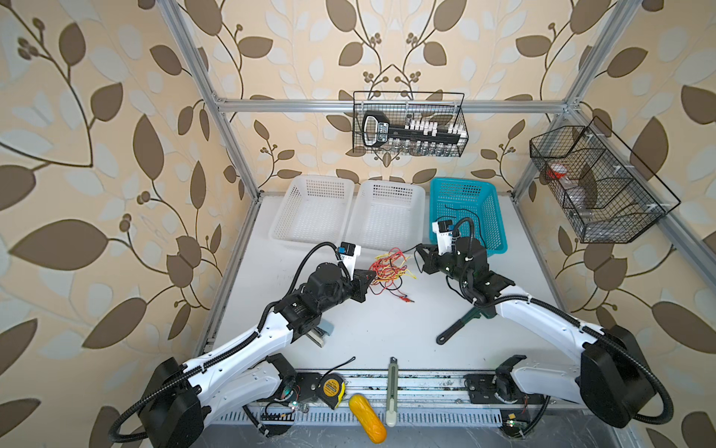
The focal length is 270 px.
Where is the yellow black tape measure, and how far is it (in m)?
(331, 388), 0.724 m
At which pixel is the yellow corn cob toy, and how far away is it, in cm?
(366, 416), 68.1 cm
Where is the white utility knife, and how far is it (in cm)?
(392, 367), 77.9 cm
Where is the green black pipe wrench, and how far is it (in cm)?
(470, 316), 86.5 cm
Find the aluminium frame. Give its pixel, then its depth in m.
(333, 395), 0.712 m
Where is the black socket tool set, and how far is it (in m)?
(377, 130), 0.855 m
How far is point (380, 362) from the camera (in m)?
0.795
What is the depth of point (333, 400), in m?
0.709
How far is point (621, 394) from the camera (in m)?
0.396
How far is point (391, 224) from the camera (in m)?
1.121
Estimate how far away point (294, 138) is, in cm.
104.5
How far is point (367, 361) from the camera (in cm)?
79.7
